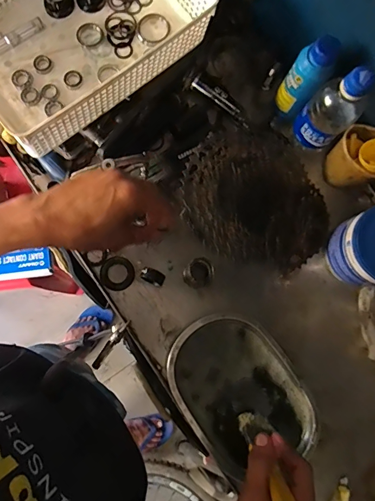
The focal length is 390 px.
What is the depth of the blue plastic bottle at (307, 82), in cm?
53.0
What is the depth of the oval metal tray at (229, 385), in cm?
53.1
